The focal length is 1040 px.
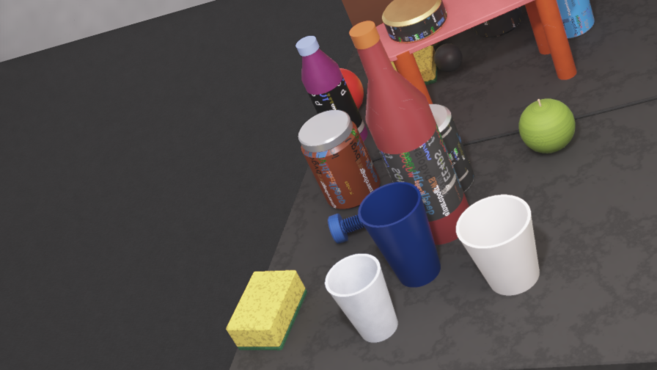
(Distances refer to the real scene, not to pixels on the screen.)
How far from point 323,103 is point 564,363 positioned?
56.1cm

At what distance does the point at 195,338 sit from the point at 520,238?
160.4cm

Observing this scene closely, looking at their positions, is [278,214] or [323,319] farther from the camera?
[278,214]

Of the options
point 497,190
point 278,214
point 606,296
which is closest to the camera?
point 606,296

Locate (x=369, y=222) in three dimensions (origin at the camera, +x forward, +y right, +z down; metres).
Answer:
(1.233, 0.048, 0.044)

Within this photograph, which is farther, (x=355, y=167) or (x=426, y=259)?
(x=355, y=167)

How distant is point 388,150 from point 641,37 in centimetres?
48.0

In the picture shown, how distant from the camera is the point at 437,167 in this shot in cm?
123.1

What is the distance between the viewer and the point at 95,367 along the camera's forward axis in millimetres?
2662

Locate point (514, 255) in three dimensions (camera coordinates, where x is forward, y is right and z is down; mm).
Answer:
(1135, 203, 77)

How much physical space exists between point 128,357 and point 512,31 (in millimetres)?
1470

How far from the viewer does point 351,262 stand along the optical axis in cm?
120.1

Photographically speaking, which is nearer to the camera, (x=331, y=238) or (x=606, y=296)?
(x=606, y=296)

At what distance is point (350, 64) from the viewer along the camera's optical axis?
171.8 cm

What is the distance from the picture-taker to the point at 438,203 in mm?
1256

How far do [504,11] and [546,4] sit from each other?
0.058m

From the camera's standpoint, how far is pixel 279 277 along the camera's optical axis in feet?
4.261

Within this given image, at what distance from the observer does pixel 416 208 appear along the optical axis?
1184 millimetres

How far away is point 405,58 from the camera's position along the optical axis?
4.584 ft

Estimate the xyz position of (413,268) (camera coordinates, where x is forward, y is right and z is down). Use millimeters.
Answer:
(1228, 100, 98)

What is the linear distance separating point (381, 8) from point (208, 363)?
1.118 metres

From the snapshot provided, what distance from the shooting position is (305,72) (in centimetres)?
146.4

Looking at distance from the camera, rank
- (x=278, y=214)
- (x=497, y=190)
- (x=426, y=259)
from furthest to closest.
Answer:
(x=278, y=214)
(x=497, y=190)
(x=426, y=259)
